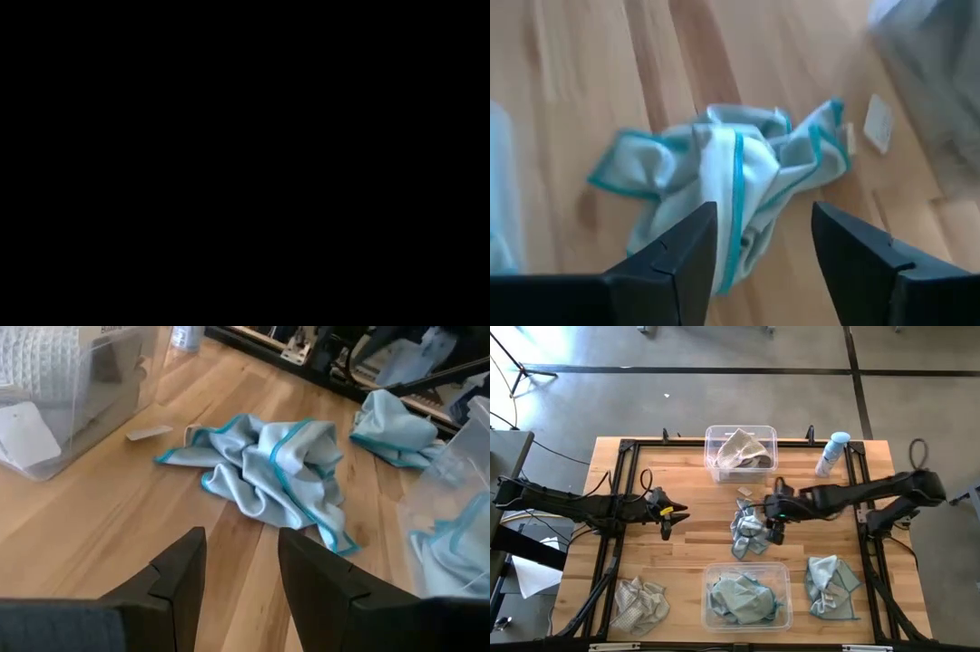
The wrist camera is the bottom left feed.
Question: Next target the small white tag seen at (149, 433): what gripper-frame move gets the fingertips there?
Answer: left: 91 millimeters, up: 3 millimeters, forward: 242 millimeters

Question: Lateral shift needed to align the end effector with the crumpled light teal towel seen at (276, 470)?
Answer: right: 48 millimeters

Question: Would the crumpled light teal towel seen at (276, 470) remain out ahead of the end effector after it moves 310 millimeters forward?
Answer: no

